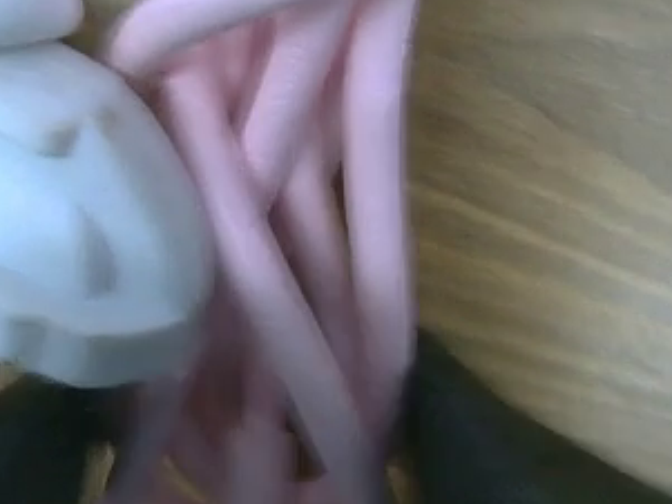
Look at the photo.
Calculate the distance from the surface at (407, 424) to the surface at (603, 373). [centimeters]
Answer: 3.9 cm or so.
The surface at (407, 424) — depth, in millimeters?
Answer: It's 135 mm away.
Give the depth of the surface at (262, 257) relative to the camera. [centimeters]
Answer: Depth: 11.4 cm.
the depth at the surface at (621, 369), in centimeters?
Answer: Its depth is about 15.1 cm.
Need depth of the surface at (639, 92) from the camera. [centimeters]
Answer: Approximately 13.7 cm.
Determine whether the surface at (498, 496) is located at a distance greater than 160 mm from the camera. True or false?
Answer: false
